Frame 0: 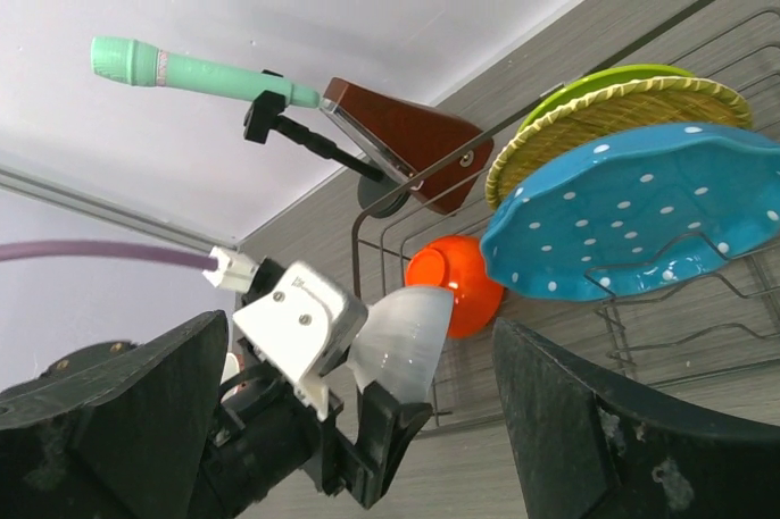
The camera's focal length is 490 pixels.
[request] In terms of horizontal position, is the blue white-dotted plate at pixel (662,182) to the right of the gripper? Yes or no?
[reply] yes
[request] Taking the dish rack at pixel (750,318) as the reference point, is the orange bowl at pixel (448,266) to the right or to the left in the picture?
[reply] left
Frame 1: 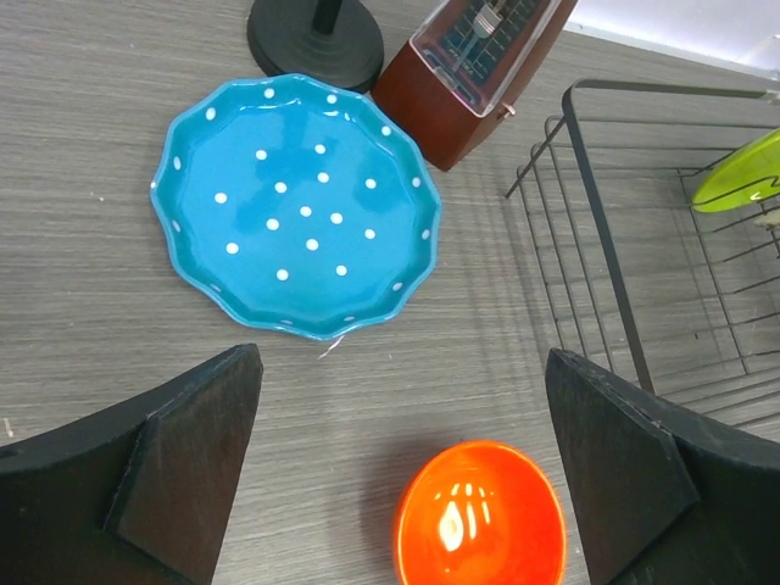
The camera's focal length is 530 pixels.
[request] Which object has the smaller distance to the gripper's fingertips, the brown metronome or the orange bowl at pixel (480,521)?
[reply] the orange bowl
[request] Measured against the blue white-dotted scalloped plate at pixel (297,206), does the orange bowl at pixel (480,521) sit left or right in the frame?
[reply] right
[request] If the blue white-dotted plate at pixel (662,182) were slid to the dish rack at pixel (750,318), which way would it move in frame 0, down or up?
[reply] down
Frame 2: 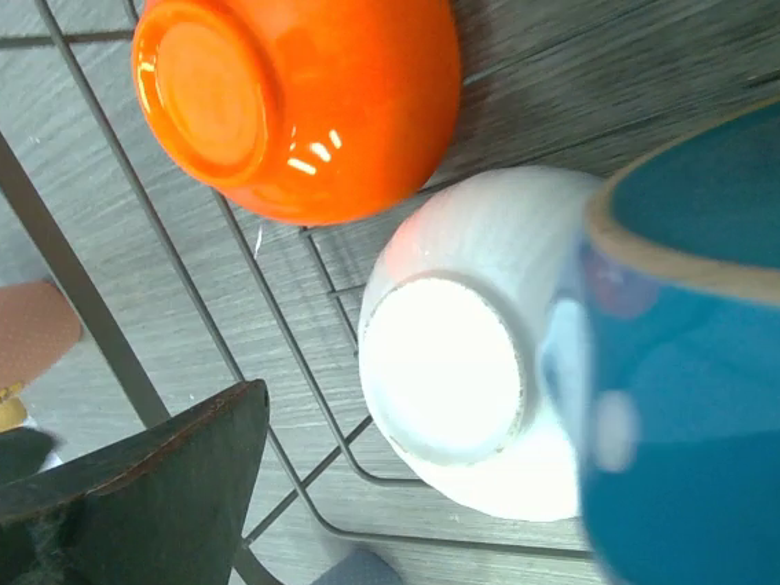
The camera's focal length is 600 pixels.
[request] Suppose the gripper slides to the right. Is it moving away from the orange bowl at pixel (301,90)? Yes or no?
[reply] yes
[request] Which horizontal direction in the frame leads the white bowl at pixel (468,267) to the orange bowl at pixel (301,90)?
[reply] left
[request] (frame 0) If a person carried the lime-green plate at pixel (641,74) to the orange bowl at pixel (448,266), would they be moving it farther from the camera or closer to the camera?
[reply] farther
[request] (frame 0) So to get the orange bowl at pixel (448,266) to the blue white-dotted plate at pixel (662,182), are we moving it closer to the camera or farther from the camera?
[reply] closer
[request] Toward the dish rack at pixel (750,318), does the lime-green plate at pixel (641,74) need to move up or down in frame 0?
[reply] down
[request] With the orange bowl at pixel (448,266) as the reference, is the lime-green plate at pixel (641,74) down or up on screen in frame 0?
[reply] up
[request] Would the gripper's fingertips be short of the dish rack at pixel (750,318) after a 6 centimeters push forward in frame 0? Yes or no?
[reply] yes
